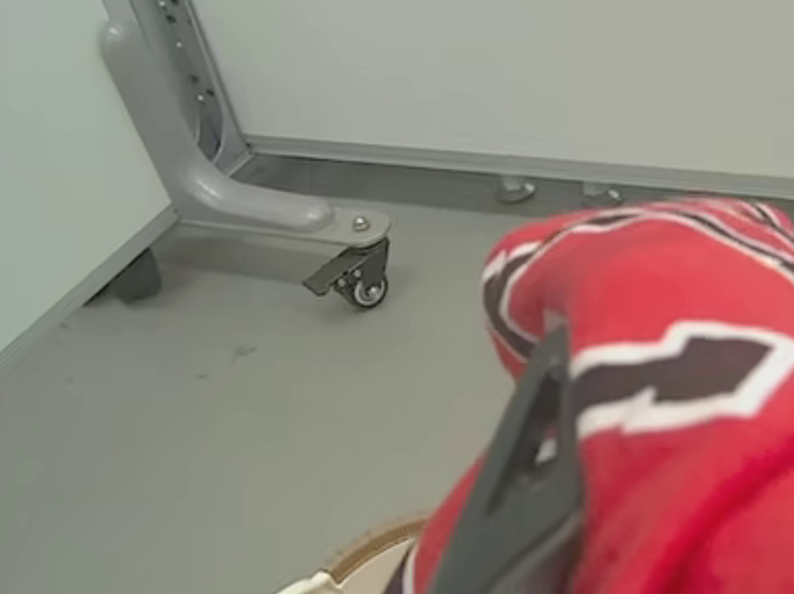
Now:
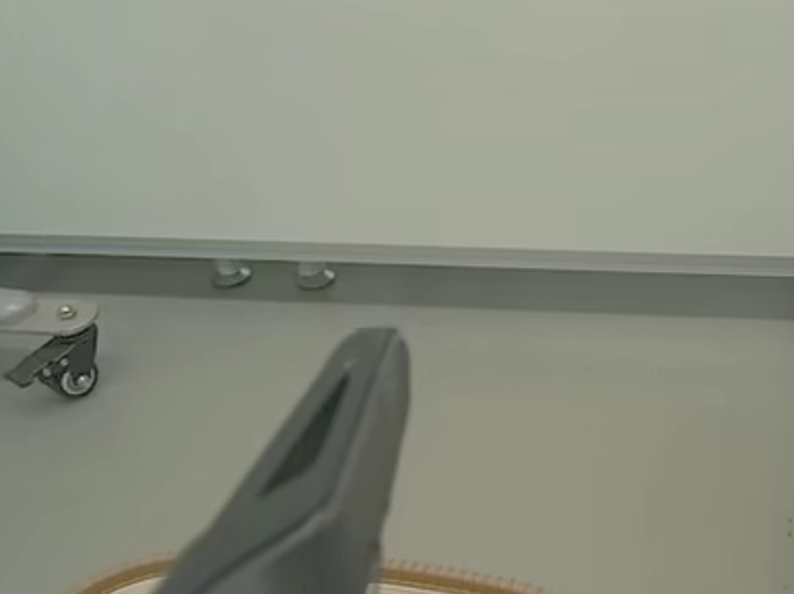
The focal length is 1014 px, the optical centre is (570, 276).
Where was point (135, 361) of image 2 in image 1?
[422, 274]
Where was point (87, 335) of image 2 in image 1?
[379, 247]
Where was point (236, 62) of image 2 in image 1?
out of view
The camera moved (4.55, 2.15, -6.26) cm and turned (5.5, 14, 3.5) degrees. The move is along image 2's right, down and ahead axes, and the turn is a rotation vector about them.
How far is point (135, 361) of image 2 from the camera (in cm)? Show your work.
In image 1: (422, 274)
Lens distortion: small
With the camera's turn undone = (422, 274) rotated by (-5.5, -14, -3.5) degrees = (156, 393)
Parallax in y = 393 − 361 = 32 px
Pixels from centre = 393 − 276 = 117 px
Depth = (focal length × move down − pixels from centre × move ahead) / parallax = (1014 × 2.15 − 117 × (-6.26)) / 32 = (2180.1 − (-732.42)) / 32 = 2912.52 / 32 = 91.0 cm
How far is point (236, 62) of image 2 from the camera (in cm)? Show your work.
In image 1: out of view, so can't triangulate
Estimated depth ≈ 81.9 cm
